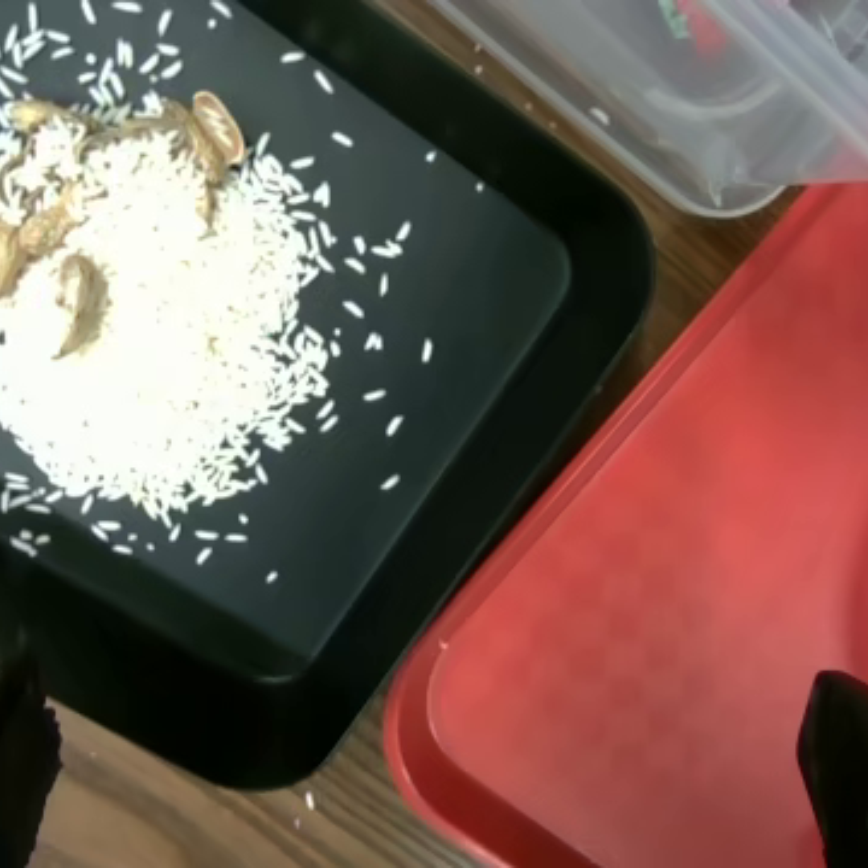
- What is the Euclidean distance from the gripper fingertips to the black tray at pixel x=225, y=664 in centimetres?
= 16.6
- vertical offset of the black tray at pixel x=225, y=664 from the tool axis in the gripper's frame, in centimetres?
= 9.9 down
